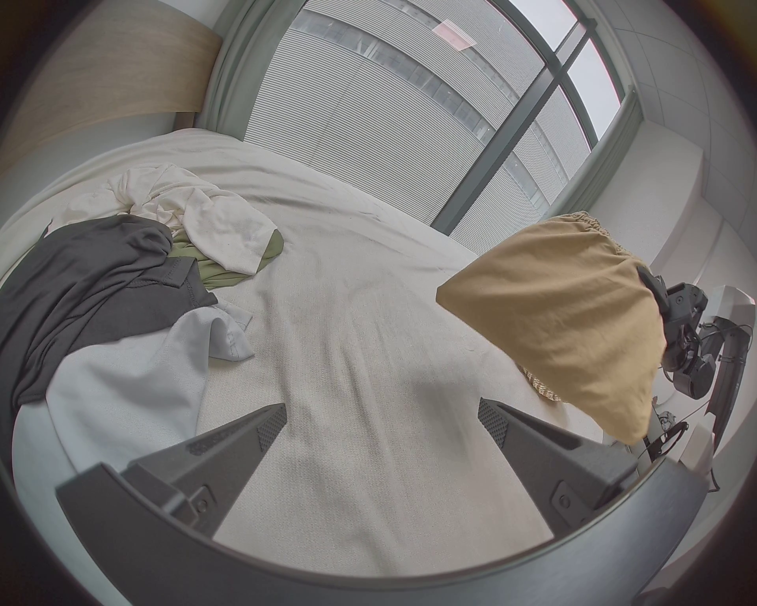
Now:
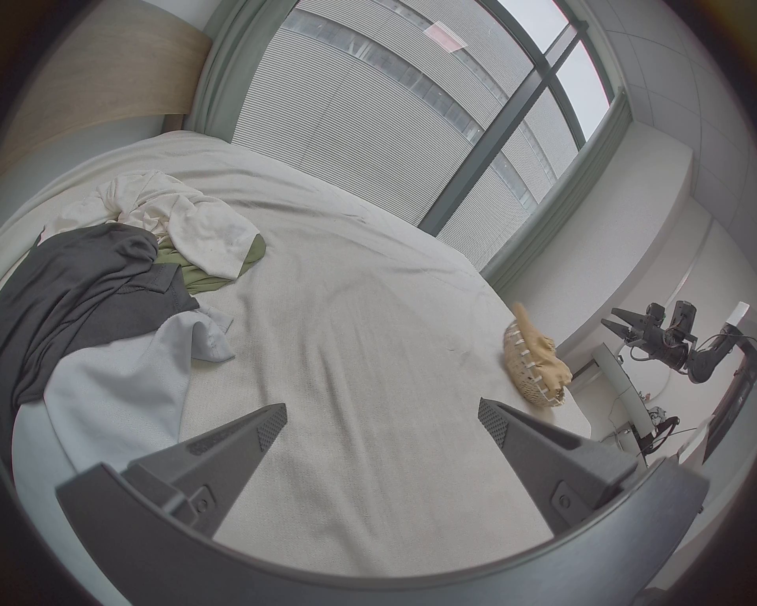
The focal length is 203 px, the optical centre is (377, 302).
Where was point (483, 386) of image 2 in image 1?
[503, 387]
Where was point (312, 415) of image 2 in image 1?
[337, 418]
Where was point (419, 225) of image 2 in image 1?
[431, 225]
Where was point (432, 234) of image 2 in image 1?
[445, 234]
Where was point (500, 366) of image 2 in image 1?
[518, 367]
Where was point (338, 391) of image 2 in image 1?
[362, 392]
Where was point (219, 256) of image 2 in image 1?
[236, 251]
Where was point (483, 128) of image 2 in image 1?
[493, 127]
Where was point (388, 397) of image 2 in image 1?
[413, 399]
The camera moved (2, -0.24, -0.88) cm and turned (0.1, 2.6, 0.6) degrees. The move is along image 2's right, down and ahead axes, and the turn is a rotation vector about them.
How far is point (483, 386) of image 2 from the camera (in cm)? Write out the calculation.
Match in image 1: (503, 387)
Lens distortion: too large to triangulate
Depth ≈ 36.6 cm
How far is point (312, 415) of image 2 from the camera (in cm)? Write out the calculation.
Match in image 1: (337, 418)
Lens distortion: too large to triangulate
Depth ≈ 18.5 cm
